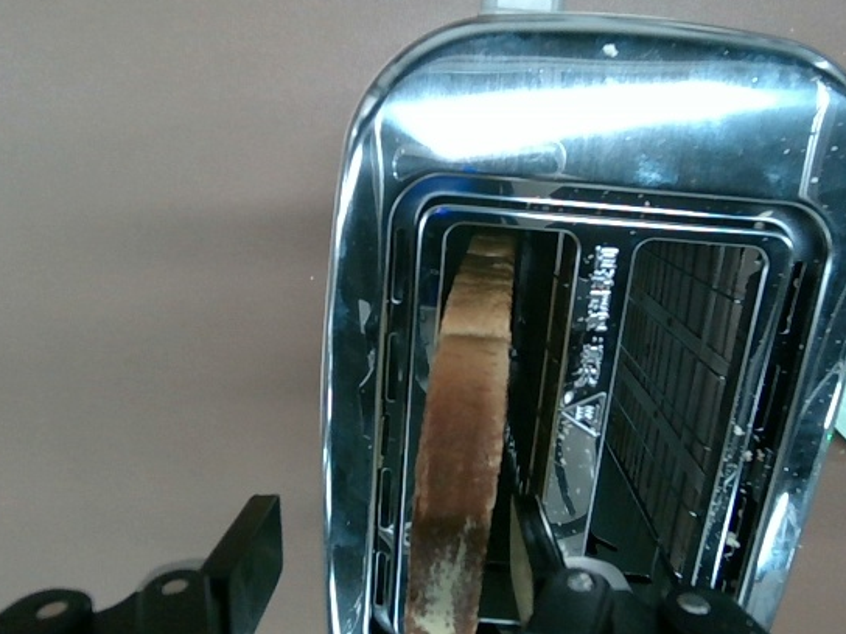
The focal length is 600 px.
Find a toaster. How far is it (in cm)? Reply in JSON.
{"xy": [685, 177], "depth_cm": 15.6}
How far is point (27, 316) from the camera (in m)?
0.369
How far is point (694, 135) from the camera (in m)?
0.154
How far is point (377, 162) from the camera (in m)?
0.158
